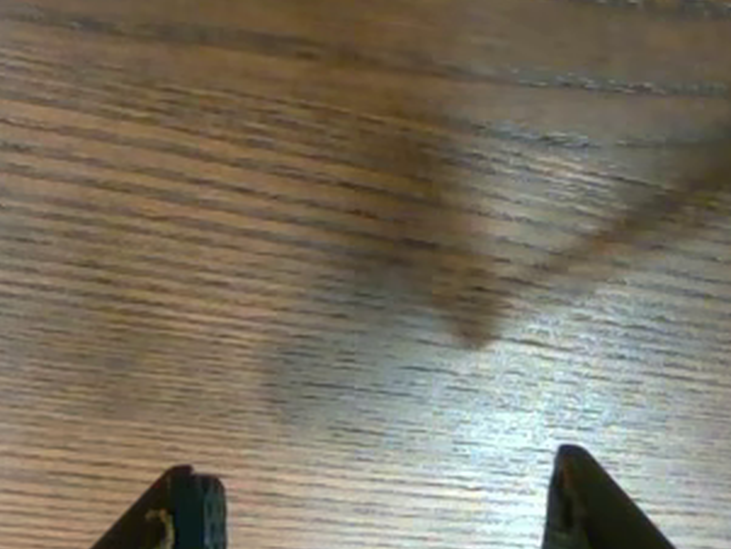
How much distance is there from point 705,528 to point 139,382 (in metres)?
0.096

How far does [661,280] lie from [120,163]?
70 mm

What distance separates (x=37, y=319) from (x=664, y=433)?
3.56 inches

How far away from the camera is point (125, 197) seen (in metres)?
0.089

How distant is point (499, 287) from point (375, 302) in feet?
0.053

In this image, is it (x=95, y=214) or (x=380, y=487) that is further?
(x=380, y=487)

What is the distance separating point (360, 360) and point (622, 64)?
0.050 m

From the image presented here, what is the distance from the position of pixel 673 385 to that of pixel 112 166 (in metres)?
0.083

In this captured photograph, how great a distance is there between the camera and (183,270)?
0.314ft

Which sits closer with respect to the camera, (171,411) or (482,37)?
(482,37)

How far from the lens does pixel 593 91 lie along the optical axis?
0.089m

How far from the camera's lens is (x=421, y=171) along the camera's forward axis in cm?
9.2

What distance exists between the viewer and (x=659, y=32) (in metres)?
0.086

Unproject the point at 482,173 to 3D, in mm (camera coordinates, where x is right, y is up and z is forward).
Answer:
(14, 12, 93)

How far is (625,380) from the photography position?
11.4cm

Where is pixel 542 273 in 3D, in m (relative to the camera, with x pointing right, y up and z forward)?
(0.023, 0.000, 0.102)

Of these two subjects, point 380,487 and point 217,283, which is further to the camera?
point 380,487

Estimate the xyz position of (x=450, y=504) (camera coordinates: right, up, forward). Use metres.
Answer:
(0.013, -0.035, 0.124)

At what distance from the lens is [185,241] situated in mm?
93

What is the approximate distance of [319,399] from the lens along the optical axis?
10.9cm

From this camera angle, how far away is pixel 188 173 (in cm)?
8.9
